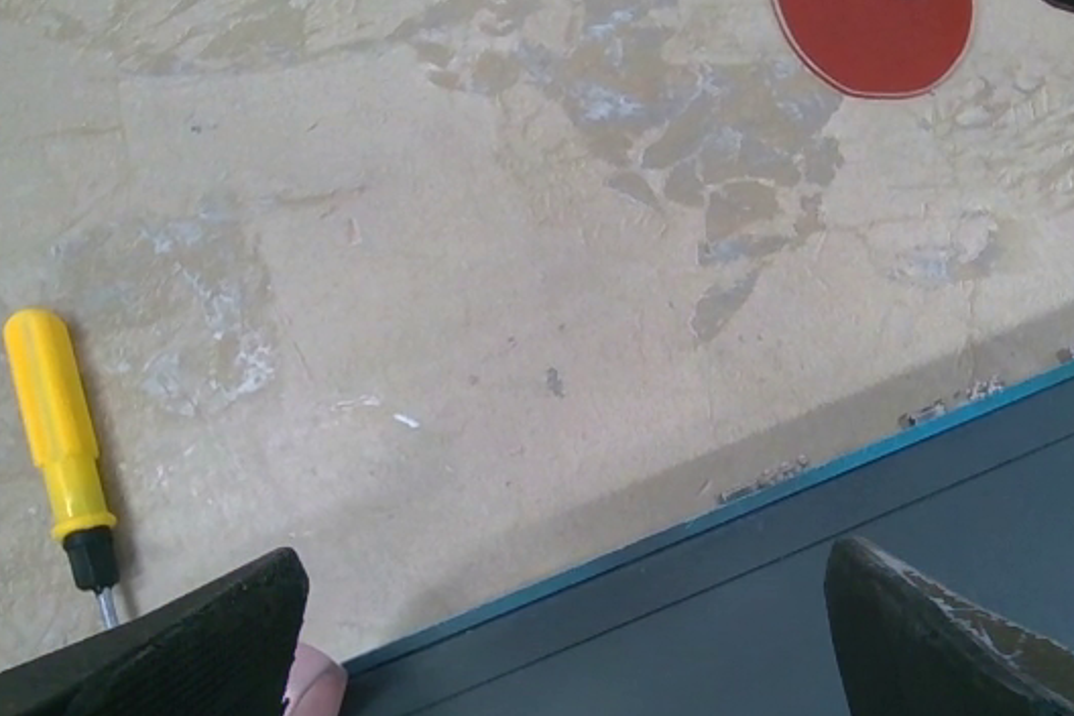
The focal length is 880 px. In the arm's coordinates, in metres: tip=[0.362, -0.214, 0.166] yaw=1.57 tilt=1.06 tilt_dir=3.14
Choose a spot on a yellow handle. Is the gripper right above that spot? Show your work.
Yellow handle: at (37, 340)
Spot straight below the gripper: (588, 583)
Error right in the image ≈ -0.187 m
Error up in the image ≈ 0.080 m
Image right, in the arm's axes = (cos(yaw), sin(yaw)) = (cos(1.57), sin(1.57)) = (0.001, 1.000)
Image up, in the arm's axes = (-sin(yaw), cos(yaw)) = (-1.000, 0.001)
Move = error right * image right + error up * image up = -0.187 * (0.001, 1.000) + 0.080 * (-1.000, 0.001) = (-0.080, -0.187) m
New position = tip + move = (0.362, -0.214) + (-0.080, -0.187) = (0.282, -0.401) m
Length of the move = sqrt((-0.080)^2 + (-0.187)^2) = 0.203 m
Lined up (within 0.02 m)? 0.203 >= 0.02, so no
